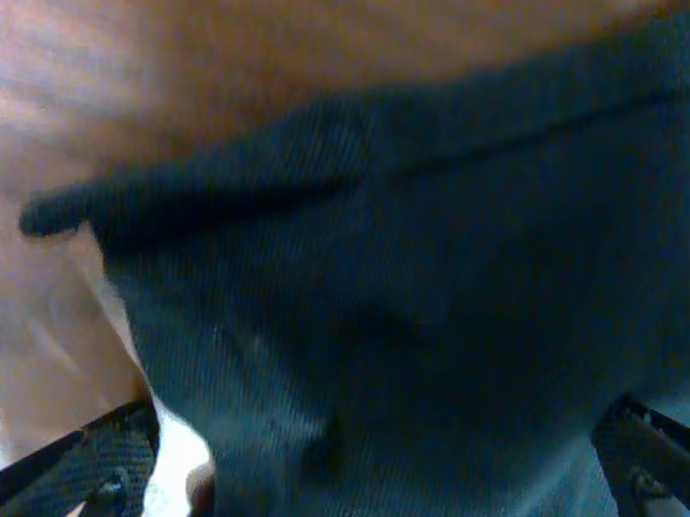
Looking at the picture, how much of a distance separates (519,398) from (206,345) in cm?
7.1

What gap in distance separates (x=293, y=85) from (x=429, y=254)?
0.042m

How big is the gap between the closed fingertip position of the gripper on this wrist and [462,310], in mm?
31

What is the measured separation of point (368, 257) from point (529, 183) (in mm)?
37

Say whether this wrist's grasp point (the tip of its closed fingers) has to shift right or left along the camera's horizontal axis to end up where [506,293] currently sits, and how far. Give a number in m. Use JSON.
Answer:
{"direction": "right", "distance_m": 0.030}

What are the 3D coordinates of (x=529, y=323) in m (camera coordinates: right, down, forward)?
(0.042, 0.015, 0.103)

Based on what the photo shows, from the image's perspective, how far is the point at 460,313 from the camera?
0.101 metres

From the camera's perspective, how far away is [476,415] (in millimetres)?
107

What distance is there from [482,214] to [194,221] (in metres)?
0.056

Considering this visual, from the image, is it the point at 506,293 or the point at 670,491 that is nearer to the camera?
the point at 670,491

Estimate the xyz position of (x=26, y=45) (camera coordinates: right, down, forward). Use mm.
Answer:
(-48, -32, 74)

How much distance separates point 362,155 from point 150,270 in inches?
1.76

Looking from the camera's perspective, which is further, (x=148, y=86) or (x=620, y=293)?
(x=620, y=293)

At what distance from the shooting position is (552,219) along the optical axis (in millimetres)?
98

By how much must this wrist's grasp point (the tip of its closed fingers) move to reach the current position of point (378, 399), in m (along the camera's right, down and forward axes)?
(0.002, -0.002, 0.009)

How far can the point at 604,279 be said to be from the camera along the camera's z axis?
0.337ft

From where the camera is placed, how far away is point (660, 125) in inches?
3.74

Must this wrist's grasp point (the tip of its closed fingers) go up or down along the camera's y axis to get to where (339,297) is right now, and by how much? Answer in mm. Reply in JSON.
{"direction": "up", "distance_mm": 26}

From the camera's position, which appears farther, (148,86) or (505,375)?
(505,375)

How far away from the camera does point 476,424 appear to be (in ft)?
0.352

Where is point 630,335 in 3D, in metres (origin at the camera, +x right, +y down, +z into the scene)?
(0.069, 0.019, 0.108)

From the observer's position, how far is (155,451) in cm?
10.1

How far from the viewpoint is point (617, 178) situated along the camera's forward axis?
3.83 inches

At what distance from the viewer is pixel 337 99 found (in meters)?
0.083

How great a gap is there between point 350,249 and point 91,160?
4.7 cm
